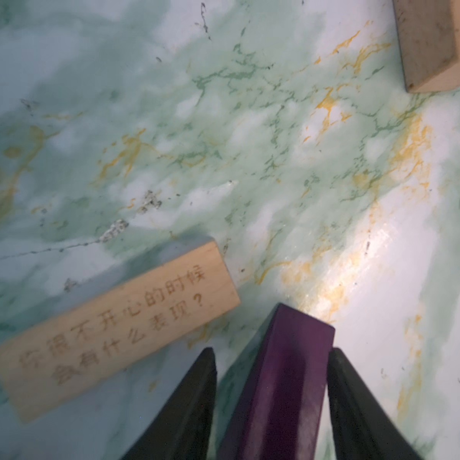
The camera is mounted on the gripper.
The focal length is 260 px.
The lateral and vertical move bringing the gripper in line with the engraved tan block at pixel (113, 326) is 2.1 in to the left and 0.7 in up.
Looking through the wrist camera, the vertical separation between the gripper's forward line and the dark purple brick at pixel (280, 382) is 0.3 in down.
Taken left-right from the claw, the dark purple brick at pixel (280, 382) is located 0.2 in to the right.
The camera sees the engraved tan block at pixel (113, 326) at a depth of 3.4 in.
